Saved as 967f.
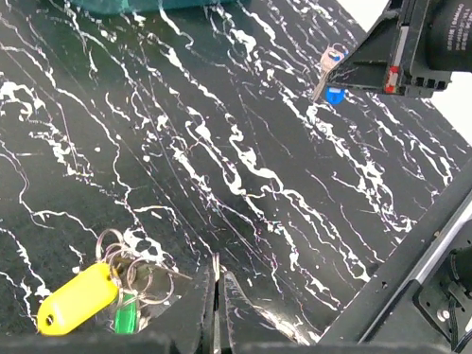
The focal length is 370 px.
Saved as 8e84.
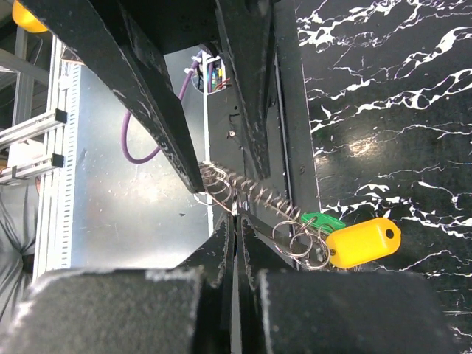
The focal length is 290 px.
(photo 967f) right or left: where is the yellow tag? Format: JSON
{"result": "left"}
